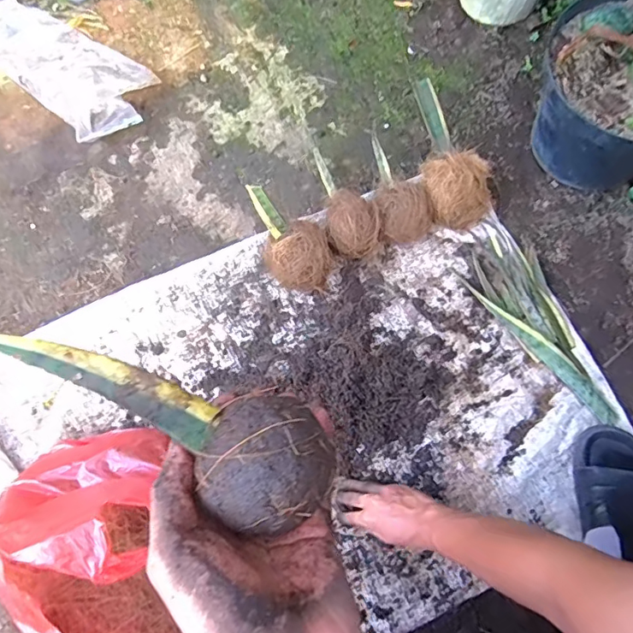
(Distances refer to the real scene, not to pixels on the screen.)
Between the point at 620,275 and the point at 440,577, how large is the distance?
563mm

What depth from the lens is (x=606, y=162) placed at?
74.4cm

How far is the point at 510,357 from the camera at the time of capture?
76.2 centimetres

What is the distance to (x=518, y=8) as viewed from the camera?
919 millimetres

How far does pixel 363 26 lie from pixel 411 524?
3.014 ft

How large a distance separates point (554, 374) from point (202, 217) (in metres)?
0.629

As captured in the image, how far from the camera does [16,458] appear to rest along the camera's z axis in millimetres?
728

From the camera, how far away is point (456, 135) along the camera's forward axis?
88.9 centimetres

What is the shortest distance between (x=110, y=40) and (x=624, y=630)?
1167 mm

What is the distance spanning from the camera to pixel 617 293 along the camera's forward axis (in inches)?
31.57

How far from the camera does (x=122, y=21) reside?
3.221 feet

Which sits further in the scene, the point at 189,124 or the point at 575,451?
the point at 189,124

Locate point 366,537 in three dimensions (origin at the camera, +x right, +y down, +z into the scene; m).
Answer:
(0.072, 0.316, 0.696)

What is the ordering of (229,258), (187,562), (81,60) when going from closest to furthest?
(187,562) < (229,258) < (81,60)

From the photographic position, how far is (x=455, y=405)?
0.739 m

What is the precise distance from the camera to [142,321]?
2.619ft

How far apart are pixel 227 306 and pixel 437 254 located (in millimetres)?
358

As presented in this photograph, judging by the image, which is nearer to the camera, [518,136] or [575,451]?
[575,451]

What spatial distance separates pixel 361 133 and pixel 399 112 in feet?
0.275

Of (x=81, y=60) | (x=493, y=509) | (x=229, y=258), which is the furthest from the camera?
(x=81, y=60)

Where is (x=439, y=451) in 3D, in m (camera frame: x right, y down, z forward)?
(0.181, 0.199, 0.719)

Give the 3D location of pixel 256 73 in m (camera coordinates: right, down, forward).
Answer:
(-0.118, -0.475, 0.952)

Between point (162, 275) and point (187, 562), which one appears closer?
point (187, 562)
